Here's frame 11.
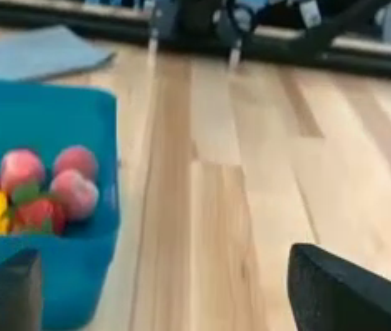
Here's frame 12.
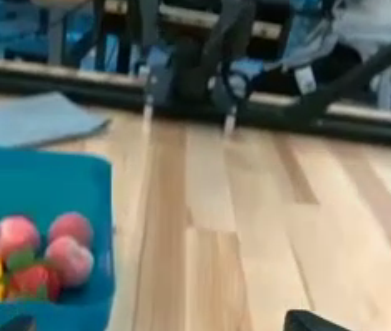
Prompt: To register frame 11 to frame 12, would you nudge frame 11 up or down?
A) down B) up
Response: A

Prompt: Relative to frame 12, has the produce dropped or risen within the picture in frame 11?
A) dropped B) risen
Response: B

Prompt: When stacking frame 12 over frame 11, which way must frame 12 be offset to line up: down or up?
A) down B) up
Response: B

